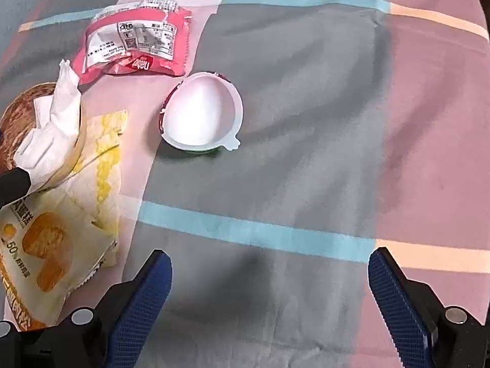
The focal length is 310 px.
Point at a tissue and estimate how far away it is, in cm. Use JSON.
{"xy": [49, 131], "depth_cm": 17.9}
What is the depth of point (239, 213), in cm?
19.5
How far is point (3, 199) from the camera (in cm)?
13.0
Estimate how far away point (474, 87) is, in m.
0.207
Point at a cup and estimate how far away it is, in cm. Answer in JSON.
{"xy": [203, 113], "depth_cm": 20.5}
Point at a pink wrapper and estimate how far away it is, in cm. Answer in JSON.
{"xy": [140, 43], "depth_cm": 22.6}
